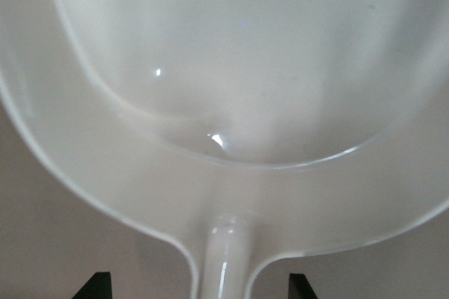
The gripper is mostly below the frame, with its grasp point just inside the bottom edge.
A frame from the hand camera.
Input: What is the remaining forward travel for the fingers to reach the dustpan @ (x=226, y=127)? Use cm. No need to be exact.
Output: 2 centimeters
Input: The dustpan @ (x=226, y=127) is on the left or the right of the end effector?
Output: Right
